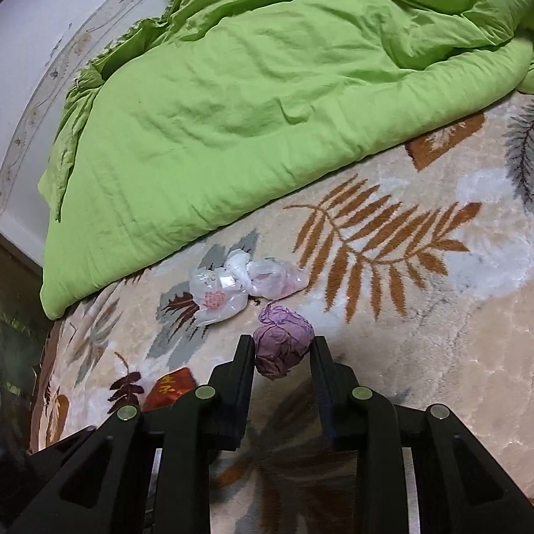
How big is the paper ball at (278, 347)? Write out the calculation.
True span ≈ 3.3 cm
Edges: (267, 377), (292, 310)
Span in the image = √((292 − 267)² + (377 − 310)²) = 72 px
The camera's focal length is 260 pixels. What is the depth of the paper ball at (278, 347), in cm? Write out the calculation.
Distance from the camera = focal length × true span / span in the image = 260 × 3.3 / 72 = 11.9 cm
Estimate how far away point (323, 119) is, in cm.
23.9
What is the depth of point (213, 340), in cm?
21.5
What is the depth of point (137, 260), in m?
0.344
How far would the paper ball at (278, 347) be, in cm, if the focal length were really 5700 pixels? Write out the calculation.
Distance from the camera = focal length × true span / span in the image = 5700 × 3.3 / 72 = 261.2 cm
